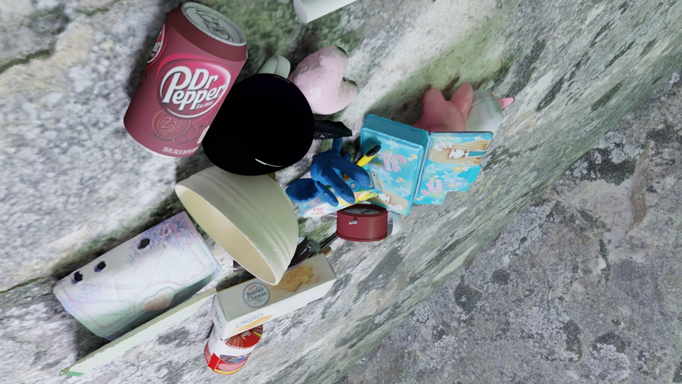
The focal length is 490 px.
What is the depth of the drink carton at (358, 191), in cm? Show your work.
Edges: (301, 216), (378, 178)
Actual span: about 12.7 cm
Span in pixels = sqrt((378 - 301)^2 + (216 - 178)^2) = 86 px
Depth = focal length * actual span / span in pixels = 490 * 12.7 / 86 = 72.4 cm
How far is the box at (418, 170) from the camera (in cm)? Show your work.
Edges: (360, 137), (493, 137)
Actual span: about 20.7 cm
Span in pixels = 493 - 360 = 133 px
Depth = focal length * actual span / span in pixels = 490 * 20.7 / 133 = 76.3 cm
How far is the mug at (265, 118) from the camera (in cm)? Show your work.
Edges: (203, 138), (313, 138)
Actual span: about 10.4 cm
Span in pixels = 313 - 203 = 110 px
Depth = focal length * actual span / span in pixels = 490 * 10.4 / 110 = 46.3 cm
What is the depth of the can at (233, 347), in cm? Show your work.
Edges: (207, 339), (260, 339)
Actual span: about 9.8 cm
Span in pixels = 260 - 207 = 53 px
Depth = focal length * actual span / span in pixels = 490 * 9.8 / 53 = 90.6 cm
